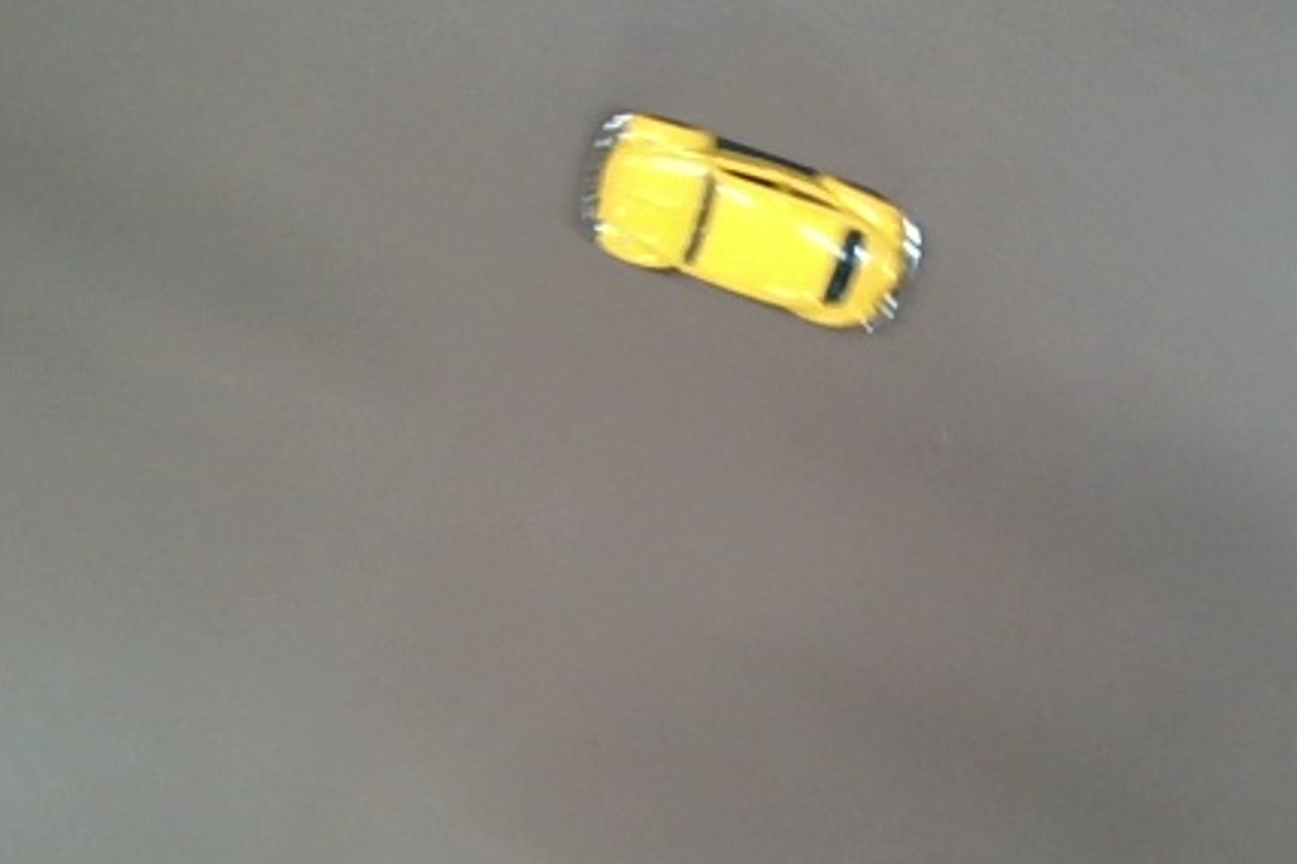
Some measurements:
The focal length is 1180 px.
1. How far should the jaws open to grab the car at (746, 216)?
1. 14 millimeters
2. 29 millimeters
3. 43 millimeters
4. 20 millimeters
3.
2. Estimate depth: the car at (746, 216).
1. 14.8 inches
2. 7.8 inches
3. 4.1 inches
1.
